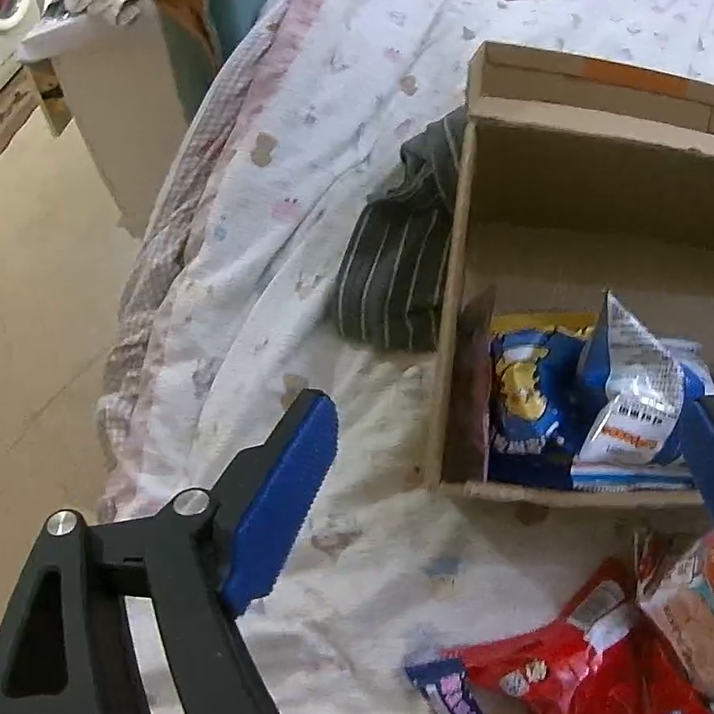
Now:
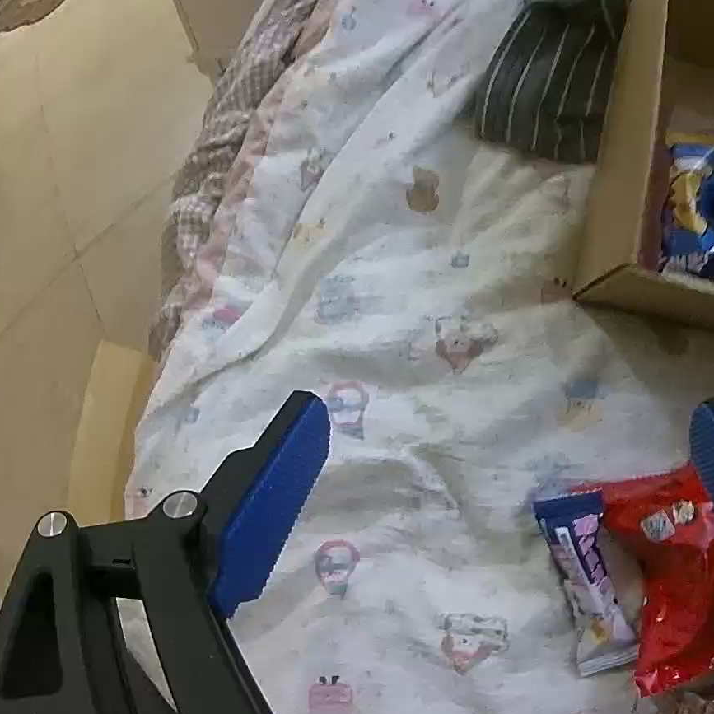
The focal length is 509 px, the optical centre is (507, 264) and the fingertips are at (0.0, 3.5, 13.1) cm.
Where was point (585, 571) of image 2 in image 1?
out of view
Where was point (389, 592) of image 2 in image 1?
out of view
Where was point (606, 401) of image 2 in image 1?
[468, 574]
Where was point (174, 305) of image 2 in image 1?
[110, 495]
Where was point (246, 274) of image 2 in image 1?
[162, 473]
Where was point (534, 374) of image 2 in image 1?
[395, 560]
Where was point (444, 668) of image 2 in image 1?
out of view
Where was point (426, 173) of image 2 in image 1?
[295, 378]
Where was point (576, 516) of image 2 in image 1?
[442, 676]
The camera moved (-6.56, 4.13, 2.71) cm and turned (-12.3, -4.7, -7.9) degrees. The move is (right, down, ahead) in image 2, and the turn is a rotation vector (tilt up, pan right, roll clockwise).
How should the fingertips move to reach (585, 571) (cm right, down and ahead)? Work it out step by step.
Same point in image 1: out of view, so can't triangulate
Estimated depth: about 17.8 cm
Right of the camera: about 3.2 cm
Down from the camera: about 12.5 cm
From the fingertips = (right, down, depth) - fingertips = (3.2, 12.5, 17.8) - (0.0, 3.5, 13.1) = (3.2, 9.0, 4.7) cm
Is that point where the fingertips would close? no
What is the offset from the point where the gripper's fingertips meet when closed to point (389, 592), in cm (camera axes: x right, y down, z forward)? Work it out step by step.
Same point in image 1: out of view, so can't triangulate
Estimated depth: about 18.5 cm
Right of the camera: about -5.2 cm
Down from the camera: about 14.4 cm
From the fingertips = (right, down, depth) - fingertips = (-5.2, 14.4, 18.5) - (0.0, 3.5, 13.1) = (-5.2, 10.9, 5.4) cm
Is that point where the fingertips would close? no
